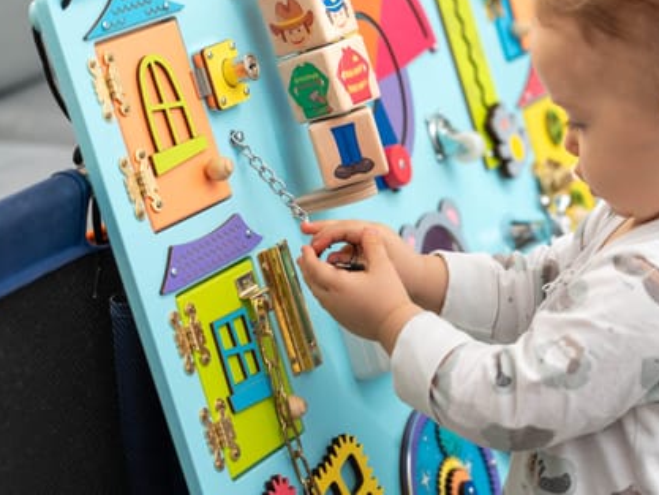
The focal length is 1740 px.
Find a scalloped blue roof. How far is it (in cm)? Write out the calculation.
Location: (130, 8)
Edges: (86, 34), (179, 3)
Apparent size = √((179 − 86)² + (34 − 3)²) = 98 px
Actual size ≈ 6.4 cm
Depth = focal length × actual size / apparent size = 1740 × 6.4 / 98 = 113.6 cm
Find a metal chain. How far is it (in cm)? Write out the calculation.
Location: (267, 176)
Edges: (231, 132), (307, 220)
Apparent size = √((307 − 231)² + (220 − 132)²) = 116 px
Actual size ≈ 8.2 cm
Depth = focal length × actual size / apparent size = 1740 × 8.2 / 116 = 123.0 cm
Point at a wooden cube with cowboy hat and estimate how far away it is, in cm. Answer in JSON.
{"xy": [308, 13], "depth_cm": 121.1}
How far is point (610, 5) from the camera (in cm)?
107.7
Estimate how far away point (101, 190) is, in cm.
111.2
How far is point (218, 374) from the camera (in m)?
1.160
